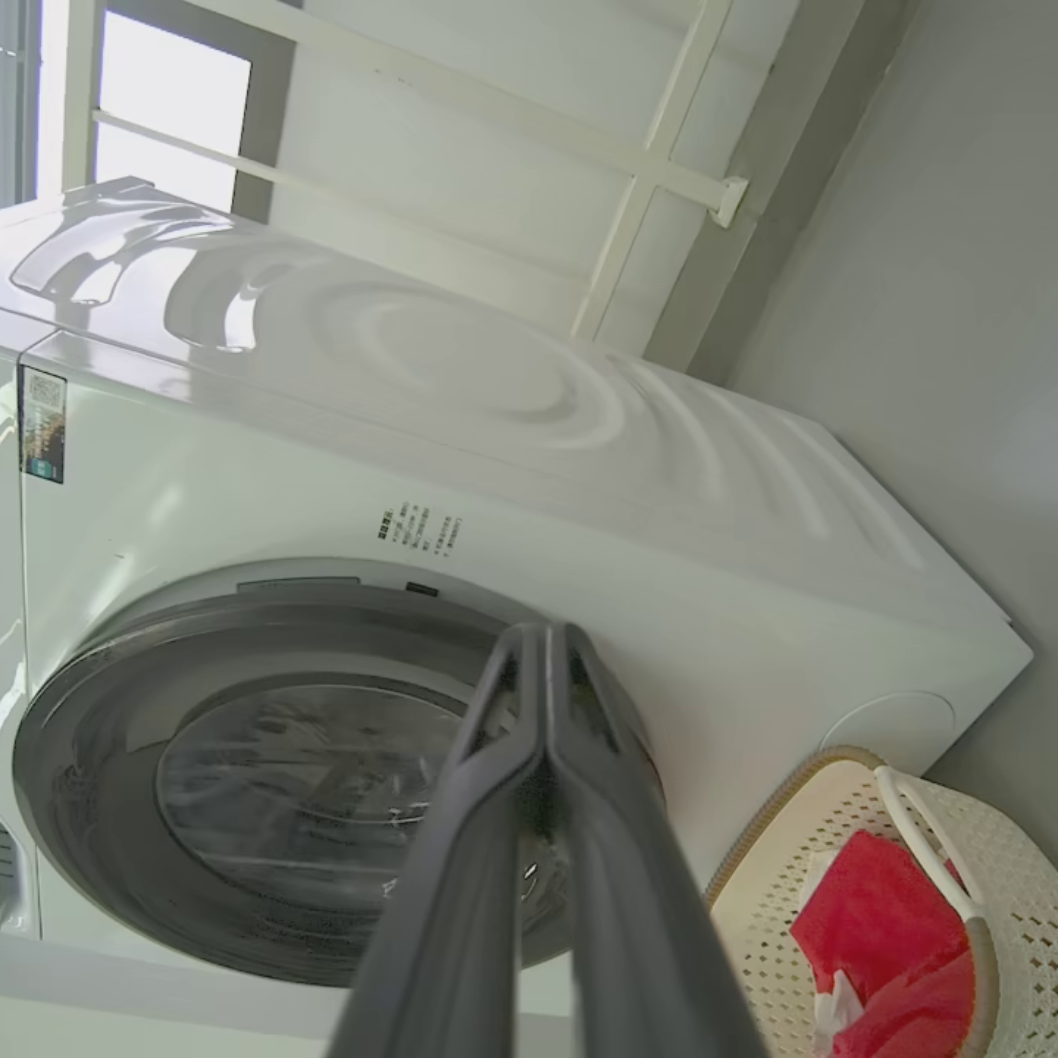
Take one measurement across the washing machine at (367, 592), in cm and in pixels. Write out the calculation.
True span ≈ 64.4 cm
Opposite edges: (231, 973), (471, 304)
Apparent span = √((471 - 231)² + (973 - 304)²) = 711 px
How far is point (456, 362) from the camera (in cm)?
58.4
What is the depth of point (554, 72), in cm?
107.7
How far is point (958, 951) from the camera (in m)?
0.439
